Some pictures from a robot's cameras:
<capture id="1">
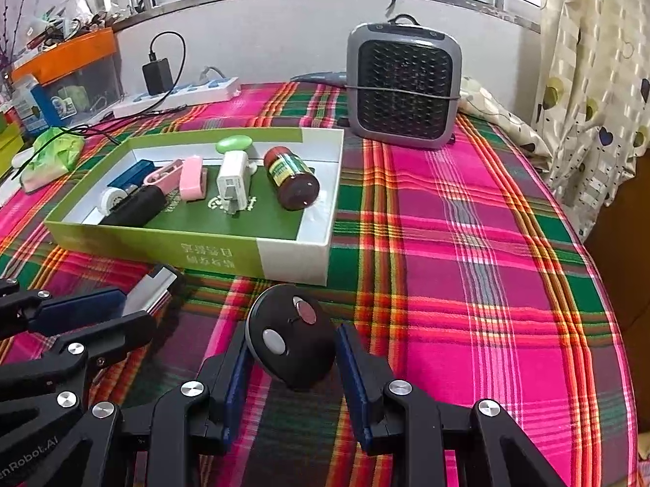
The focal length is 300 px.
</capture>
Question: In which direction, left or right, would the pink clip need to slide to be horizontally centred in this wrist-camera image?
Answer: Right

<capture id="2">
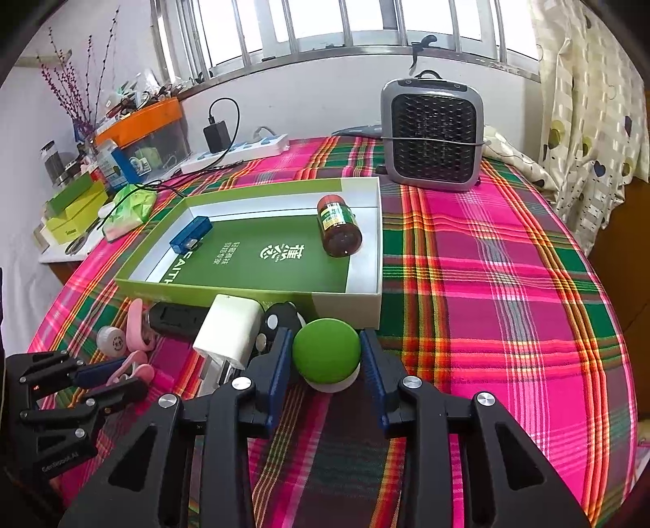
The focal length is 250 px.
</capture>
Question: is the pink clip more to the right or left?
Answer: Left

